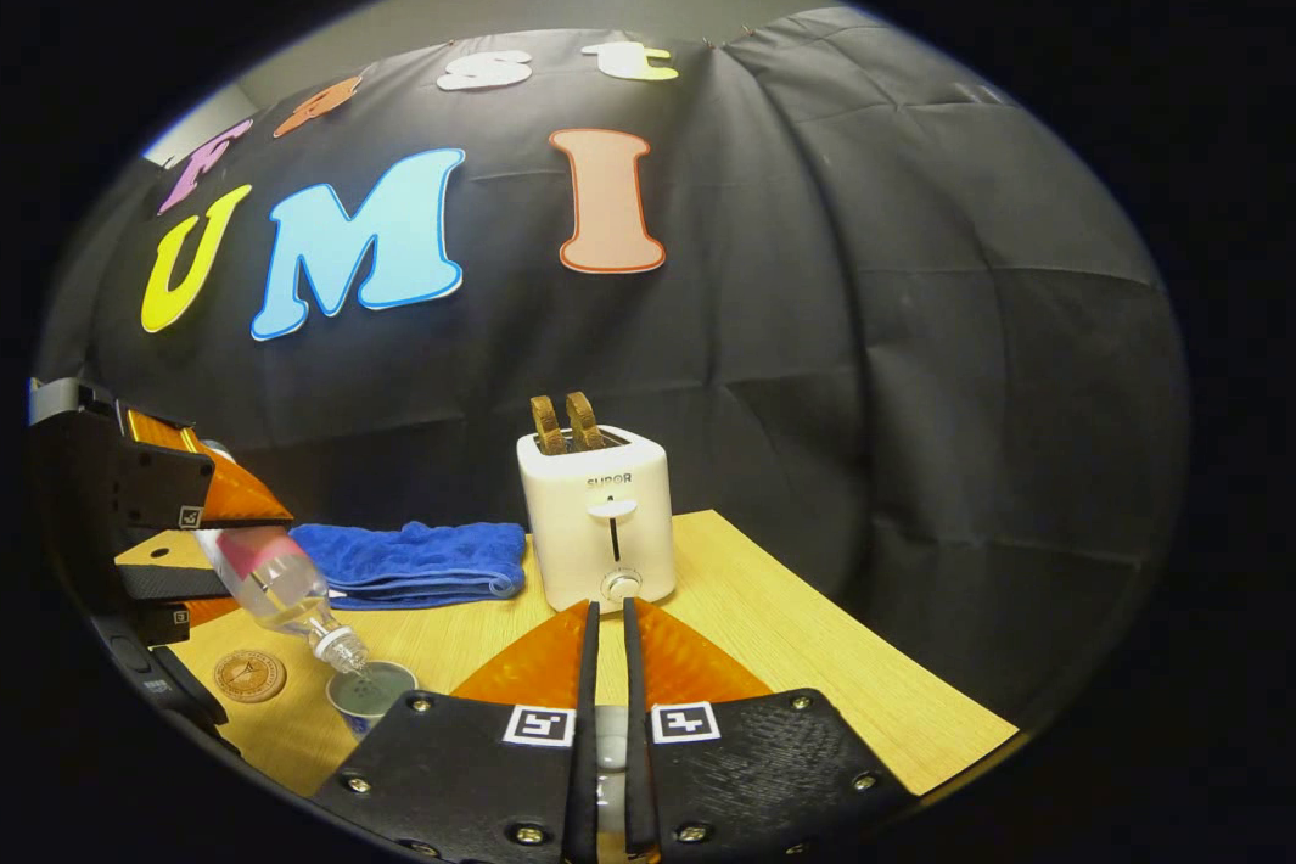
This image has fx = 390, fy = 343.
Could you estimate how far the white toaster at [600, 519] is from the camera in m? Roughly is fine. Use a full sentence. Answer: In camera coordinates, the white toaster at [600, 519] has a depth of 0.31m.
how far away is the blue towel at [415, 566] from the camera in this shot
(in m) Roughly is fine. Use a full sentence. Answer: The blue towel at [415, 566] appears at a camera distance of 0.38m.
